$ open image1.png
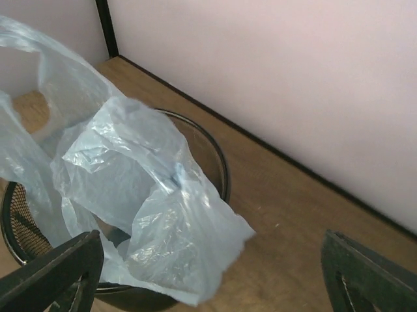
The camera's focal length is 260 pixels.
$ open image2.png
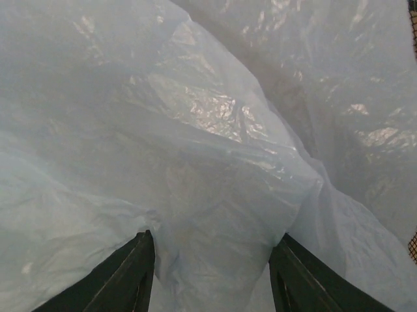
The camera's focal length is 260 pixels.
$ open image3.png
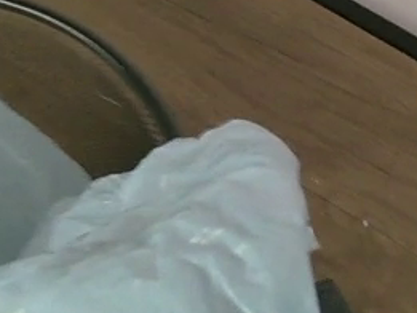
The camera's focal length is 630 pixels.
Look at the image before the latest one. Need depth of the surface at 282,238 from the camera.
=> Maybe 3 in.
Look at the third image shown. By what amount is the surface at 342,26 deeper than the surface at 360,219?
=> It's 3 in farther away.
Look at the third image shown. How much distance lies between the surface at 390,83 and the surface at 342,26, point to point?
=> approx 3 in
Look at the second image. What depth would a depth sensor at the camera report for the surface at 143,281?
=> Depth: 3 in.
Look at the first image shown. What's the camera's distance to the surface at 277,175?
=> Somewhere near 24 in.
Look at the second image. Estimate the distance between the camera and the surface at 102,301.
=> Its depth is about 2 in.
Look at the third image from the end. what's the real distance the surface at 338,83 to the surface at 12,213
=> Somewhere around 22 in.
